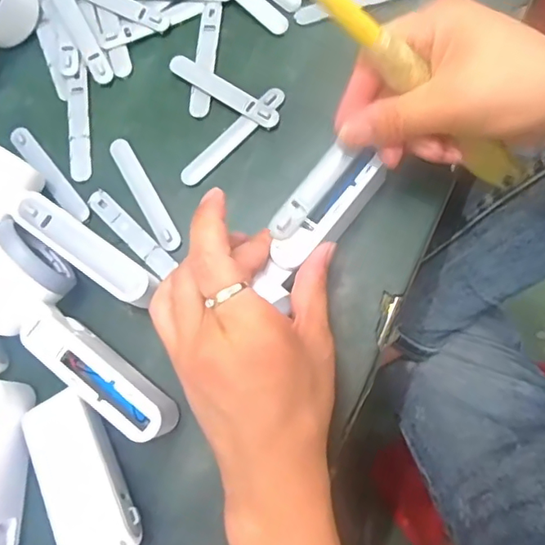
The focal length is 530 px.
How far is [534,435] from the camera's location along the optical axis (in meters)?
0.42

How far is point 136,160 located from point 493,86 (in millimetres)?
243

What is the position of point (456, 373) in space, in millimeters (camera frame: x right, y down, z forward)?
(167, 91, 481)

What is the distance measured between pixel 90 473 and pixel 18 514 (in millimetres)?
56

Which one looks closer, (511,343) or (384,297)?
(384,297)

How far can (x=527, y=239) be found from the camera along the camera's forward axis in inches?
16.03

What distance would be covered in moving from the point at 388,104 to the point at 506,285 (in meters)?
0.23

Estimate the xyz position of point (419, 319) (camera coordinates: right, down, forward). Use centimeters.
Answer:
(12.9, 4.0, 46.4)

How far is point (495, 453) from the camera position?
42.5cm

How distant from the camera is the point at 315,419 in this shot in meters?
0.27

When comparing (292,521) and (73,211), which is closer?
(292,521)

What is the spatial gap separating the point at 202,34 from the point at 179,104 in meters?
0.06

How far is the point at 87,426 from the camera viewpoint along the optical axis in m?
0.33

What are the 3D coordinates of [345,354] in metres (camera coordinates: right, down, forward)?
(0.046, 0.052, 0.339)

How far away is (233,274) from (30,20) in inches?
12.00

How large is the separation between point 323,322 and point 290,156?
0.460ft

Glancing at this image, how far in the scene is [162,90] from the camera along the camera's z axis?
398 mm

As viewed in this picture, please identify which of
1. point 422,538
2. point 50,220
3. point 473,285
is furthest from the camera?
point 422,538

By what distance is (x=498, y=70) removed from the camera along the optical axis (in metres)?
0.27

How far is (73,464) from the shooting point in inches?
12.81

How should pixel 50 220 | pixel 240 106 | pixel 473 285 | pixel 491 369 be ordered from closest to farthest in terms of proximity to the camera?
pixel 50 220 → pixel 240 106 → pixel 473 285 → pixel 491 369

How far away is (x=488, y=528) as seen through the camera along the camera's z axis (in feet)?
1.37

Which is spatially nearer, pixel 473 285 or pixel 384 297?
pixel 384 297
